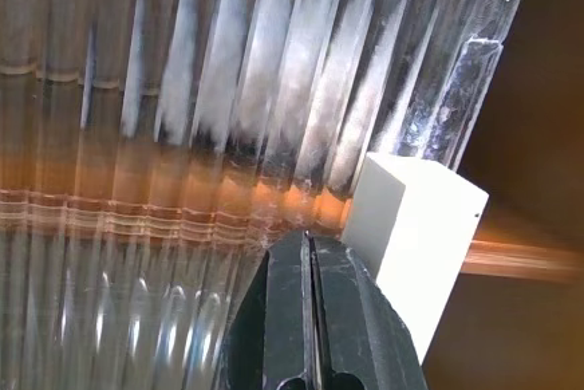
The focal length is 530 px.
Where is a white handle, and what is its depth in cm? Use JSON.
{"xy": [410, 236], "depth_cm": 10.0}
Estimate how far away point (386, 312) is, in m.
0.089
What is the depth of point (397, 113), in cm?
13.6
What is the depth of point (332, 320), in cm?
8.3
